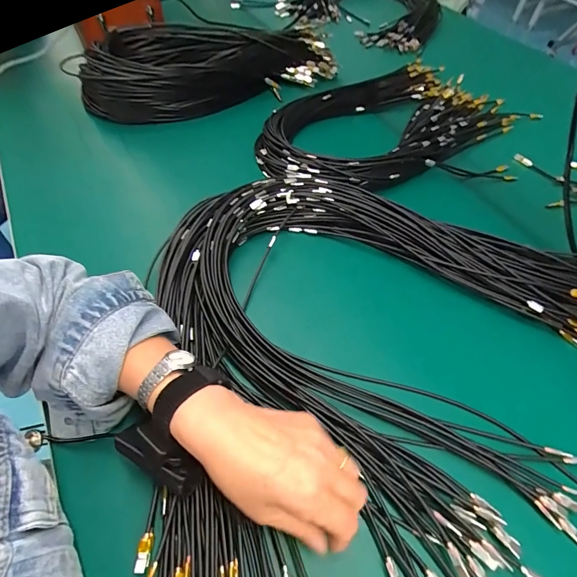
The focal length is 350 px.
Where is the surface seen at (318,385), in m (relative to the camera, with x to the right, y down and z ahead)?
(0.030, 0.096, 0.350)

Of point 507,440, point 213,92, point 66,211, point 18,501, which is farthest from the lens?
point 66,211

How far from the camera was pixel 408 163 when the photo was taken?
0.552 meters

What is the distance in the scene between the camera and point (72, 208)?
2.802 ft

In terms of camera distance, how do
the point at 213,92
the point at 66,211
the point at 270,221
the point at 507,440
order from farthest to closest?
the point at 66,211
the point at 213,92
the point at 270,221
the point at 507,440

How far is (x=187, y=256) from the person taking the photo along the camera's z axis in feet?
1.377

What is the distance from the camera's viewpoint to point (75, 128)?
65.9 cm

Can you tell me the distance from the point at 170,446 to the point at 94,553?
4.42 inches

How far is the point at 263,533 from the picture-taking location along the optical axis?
0.902 ft

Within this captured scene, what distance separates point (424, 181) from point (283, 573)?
1.778ft

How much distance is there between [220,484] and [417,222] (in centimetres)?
38.1

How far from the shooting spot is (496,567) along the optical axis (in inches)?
10.62

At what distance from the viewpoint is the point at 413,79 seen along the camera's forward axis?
2.354 ft

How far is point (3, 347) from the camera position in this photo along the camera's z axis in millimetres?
261

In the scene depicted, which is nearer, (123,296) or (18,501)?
(18,501)

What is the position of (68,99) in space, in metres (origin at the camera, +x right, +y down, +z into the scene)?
(-0.380, -0.327, 0.607)

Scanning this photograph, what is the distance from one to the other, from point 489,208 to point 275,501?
56.5cm

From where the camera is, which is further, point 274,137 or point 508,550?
point 274,137

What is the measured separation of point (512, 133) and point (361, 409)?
24.83 inches

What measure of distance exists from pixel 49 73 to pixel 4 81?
13.9cm

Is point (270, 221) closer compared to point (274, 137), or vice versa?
point (270, 221)

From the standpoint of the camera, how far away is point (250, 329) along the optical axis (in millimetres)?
375

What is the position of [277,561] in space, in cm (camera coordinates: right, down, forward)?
(-0.8, 20.7, 26.6)
